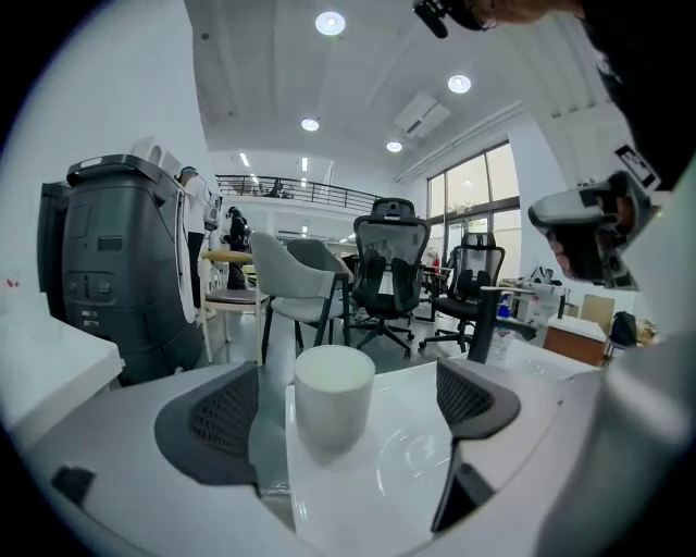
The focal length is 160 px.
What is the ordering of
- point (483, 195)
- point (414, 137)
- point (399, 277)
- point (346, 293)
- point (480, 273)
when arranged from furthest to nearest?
point (414, 137), point (483, 195), point (480, 273), point (399, 277), point (346, 293)

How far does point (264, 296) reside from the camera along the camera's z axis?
39.63 inches

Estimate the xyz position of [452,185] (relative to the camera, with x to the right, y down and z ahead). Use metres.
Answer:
(3.177, -2.930, 4.184)

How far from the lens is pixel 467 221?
3.862m

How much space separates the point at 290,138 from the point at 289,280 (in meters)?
6.217

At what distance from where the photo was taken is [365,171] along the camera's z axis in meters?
5.348

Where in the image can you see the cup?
[333,393]

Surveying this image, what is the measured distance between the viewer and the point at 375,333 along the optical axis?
50.63 inches

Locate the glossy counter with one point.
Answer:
(409, 474)

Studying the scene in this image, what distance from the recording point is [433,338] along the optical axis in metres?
1.302

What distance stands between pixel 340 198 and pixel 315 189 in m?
0.901

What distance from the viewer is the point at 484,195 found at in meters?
3.252

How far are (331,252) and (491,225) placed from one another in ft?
14.204

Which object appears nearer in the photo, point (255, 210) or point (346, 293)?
point (346, 293)

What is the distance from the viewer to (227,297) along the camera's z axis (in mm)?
847

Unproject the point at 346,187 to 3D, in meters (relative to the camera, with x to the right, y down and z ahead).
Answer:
(-0.121, -3.270, 5.353)

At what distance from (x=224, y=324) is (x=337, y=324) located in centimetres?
106.1

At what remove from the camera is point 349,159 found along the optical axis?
5005 mm

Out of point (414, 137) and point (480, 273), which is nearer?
point (480, 273)
